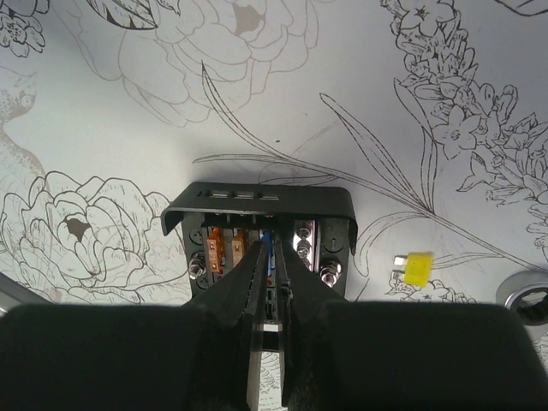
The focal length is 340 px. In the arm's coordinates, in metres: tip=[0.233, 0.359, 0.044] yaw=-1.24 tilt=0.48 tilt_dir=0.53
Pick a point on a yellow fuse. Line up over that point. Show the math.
Yellow fuse: pixel (419, 263)
Going straight down, the gripper lands at: (267, 236)
Offset right in the image ≈ 0.080 m
Offset up in the image ≈ -0.025 m
Image right, in the arm's axes = (cos(yaw), sin(yaw)) = (cos(-1.24), sin(-1.24)) = (0.325, -0.946)
Image up, in the arm's axes = (-sin(yaw), cos(yaw)) = (0.946, 0.325)
Move = offset right × image right + offset up × image up = 0.080 × (0.325, -0.946) + (-0.025) × (0.946, 0.325) = (0.002, -0.084) m
Goal = tip + move = (0.233, 0.359) + (0.002, -0.084) = (0.235, 0.275) m
Distance to move = √(0.002² + (-0.084)²) = 0.084 m
Lined up already (within 0.02 m)? 0.084 ≥ 0.02, so no
